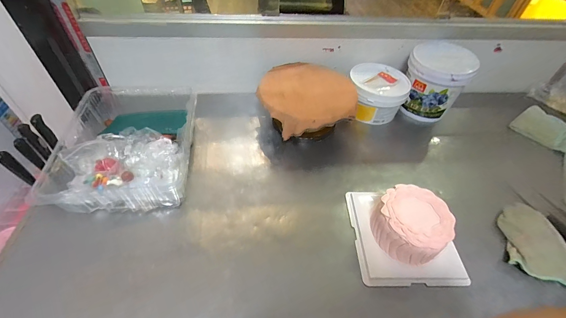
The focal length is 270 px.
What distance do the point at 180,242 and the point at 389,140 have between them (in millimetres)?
852

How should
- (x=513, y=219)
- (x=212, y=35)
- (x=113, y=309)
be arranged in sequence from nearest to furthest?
(x=113, y=309) → (x=513, y=219) → (x=212, y=35)

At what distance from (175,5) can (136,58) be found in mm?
1692

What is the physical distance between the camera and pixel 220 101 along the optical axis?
0.984 m

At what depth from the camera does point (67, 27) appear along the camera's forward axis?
776 millimetres

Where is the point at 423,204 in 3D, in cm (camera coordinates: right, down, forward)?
(30.9, 10.1, 59.7)

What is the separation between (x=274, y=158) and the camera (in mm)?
786

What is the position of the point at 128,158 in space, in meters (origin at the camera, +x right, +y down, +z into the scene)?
(-0.374, -0.001, 0.656)

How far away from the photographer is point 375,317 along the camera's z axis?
53.6 centimetres

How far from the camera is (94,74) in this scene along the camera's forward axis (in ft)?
2.895

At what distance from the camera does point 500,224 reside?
2.165 ft

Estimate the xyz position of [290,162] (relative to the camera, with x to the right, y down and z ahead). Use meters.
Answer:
(0.023, 0.009, 0.792)

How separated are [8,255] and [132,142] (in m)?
0.333

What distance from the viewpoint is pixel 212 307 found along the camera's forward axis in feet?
1.762

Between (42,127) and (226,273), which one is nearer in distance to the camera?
(226,273)

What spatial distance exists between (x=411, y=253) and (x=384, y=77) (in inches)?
22.66

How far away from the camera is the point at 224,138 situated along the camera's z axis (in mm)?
831

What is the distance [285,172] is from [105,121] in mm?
553

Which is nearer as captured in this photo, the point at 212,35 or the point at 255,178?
the point at 255,178

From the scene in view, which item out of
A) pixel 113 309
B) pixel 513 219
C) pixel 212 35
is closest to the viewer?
pixel 113 309

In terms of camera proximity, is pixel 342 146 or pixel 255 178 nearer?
pixel 255 178

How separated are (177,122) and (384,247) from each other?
670 millimetres

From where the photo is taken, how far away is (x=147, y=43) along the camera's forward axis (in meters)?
0.863
